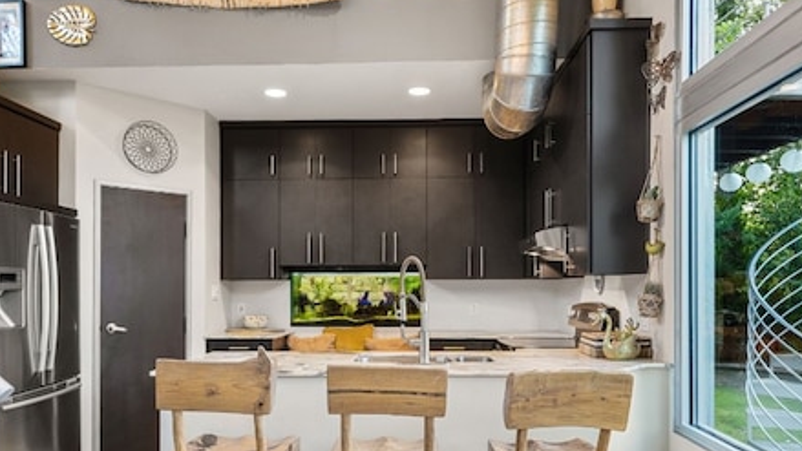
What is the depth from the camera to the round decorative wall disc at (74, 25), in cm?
403.1
